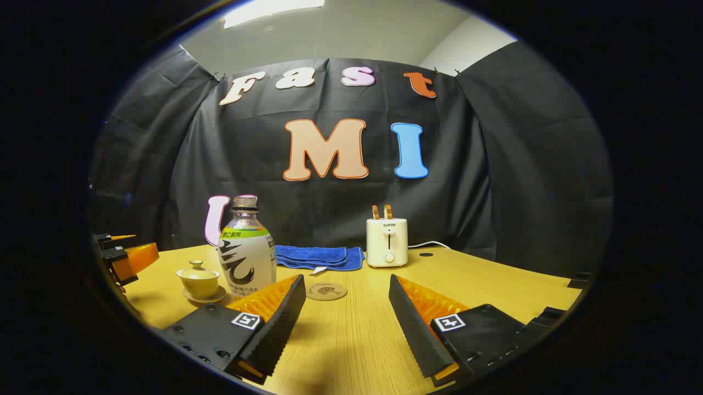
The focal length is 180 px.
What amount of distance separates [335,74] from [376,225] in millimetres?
1032

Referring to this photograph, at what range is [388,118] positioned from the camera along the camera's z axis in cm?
79.3

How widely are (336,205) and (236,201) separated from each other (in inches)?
24.02

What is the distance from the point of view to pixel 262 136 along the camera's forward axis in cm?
73.1

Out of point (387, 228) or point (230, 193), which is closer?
point (387, 228)

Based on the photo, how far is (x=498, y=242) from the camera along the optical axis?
0.621 meters

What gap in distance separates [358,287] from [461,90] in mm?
1321

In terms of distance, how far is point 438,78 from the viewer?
0.783 metres

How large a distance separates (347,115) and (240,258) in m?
0.867

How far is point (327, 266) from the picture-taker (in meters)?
0.536

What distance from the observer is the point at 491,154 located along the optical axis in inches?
26.39

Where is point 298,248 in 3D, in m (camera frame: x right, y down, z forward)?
(-0.233, 0.231, 0.714)

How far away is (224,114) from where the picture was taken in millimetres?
686

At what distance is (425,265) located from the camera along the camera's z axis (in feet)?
1.646

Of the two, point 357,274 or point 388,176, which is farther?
point 388,176

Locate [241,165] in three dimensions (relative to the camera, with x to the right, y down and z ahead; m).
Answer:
(-0.529, -0.196, 0.710)

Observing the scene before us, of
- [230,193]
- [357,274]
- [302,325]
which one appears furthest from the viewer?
[230,193]
